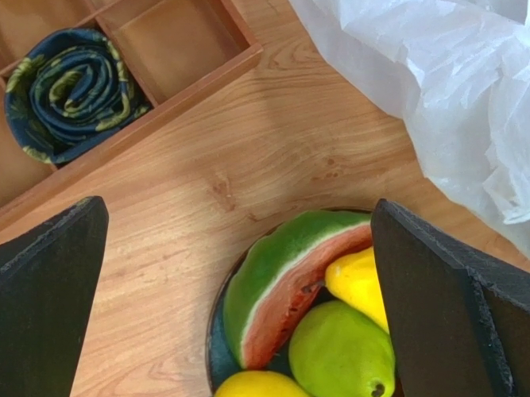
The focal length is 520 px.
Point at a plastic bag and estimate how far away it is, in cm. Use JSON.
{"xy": [462, 65], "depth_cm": 26.4}
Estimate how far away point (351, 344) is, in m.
0.343
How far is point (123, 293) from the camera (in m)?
0.408
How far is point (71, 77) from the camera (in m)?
0.374
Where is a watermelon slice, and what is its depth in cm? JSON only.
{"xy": [275, 285], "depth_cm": 34.8}
